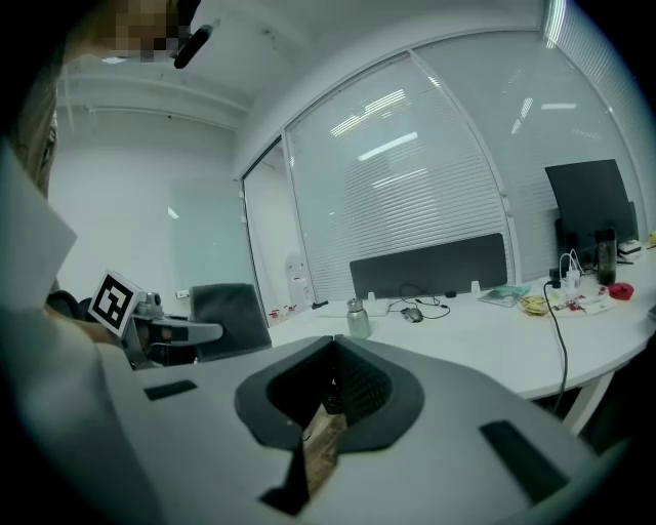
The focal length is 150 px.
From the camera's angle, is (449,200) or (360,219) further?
(360,219)

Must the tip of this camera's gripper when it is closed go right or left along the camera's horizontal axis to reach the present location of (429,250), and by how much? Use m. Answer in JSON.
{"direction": "right", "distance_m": 0.483}

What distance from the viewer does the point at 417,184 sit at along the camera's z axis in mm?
690

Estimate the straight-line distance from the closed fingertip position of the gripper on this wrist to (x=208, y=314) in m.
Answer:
0.20

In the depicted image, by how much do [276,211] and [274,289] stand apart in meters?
1.22

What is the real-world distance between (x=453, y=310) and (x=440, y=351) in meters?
0.27

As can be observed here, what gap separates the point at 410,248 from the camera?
757 mm

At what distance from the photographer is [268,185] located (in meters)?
2.28

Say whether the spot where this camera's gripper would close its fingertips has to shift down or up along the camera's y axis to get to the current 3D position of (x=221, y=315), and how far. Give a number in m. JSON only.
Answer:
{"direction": "down", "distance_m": 0.032}

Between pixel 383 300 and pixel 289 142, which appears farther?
pixel 289 142

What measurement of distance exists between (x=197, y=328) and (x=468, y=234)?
0.95m

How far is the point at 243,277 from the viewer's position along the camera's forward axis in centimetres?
166.2

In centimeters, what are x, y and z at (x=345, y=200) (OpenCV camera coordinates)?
(9.8, -38.5, 94.4)

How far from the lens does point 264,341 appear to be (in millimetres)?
234

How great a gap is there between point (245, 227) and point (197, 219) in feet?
1.85

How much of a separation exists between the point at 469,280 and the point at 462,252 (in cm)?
13.5

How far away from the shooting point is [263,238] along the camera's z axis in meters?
2.16

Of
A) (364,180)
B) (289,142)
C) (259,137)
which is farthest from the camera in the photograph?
(259,137)

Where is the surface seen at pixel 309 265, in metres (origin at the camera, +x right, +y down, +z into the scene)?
(-0.165, 0.031, 1.182)

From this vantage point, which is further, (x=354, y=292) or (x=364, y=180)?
(x=354, y=292)

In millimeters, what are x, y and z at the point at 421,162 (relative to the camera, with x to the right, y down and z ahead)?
(473, -511, 657)

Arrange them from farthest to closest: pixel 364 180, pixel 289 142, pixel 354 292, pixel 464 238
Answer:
pixel 289 142 → pixel 354 292 → pixel 364 180 → pixel 464 238

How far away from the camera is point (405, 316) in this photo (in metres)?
0.54

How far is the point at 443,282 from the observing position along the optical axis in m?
0.65

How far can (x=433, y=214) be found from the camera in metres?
0.67

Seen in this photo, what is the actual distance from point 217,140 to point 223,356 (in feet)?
8.65

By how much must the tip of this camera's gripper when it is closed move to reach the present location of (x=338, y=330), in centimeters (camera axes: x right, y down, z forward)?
(4.1, 23.0, 49.1)
